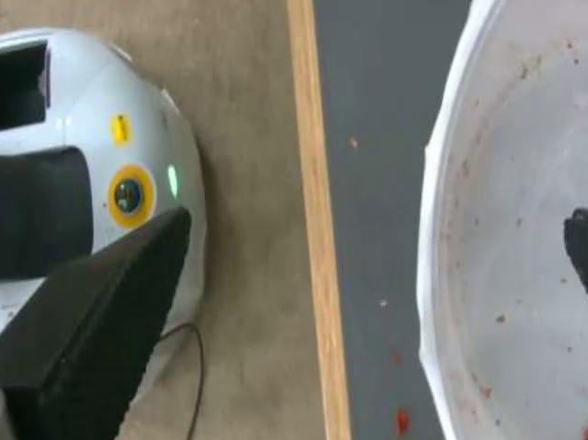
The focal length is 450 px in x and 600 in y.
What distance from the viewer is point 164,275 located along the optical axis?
111mm

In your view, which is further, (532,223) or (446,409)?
(532,223)

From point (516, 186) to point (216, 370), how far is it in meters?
0.967

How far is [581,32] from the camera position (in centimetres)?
21.8

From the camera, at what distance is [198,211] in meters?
0.928

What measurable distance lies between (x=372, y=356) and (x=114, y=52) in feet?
2.712

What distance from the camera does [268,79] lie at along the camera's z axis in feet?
3.564

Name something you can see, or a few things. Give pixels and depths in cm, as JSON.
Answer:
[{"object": "deep white bowl", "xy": [543, 165], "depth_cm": 22.7}]

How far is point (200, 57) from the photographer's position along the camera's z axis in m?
1.094

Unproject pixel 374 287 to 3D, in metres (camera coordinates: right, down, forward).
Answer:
(0.044, 0.028, 0.243)

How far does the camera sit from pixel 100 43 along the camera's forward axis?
899 millimetres

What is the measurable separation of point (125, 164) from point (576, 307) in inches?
29.75

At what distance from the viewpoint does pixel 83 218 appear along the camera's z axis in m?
0.817

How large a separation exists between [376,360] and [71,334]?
186 mm

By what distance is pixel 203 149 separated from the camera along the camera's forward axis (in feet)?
3.614

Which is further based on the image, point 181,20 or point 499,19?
point 181,20

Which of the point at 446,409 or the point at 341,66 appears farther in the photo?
the point at 341,66

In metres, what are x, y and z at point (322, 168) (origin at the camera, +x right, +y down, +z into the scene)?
(0.017, -0.022, 0.253)
